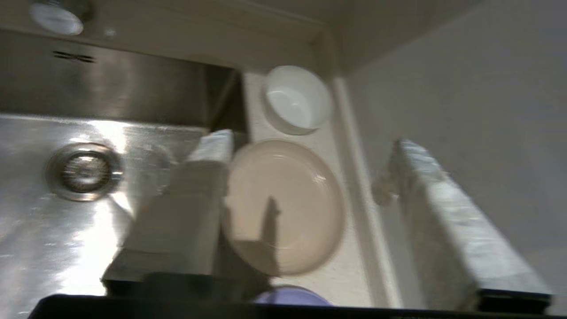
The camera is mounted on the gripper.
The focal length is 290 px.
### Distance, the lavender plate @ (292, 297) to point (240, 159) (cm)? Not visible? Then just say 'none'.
19.9

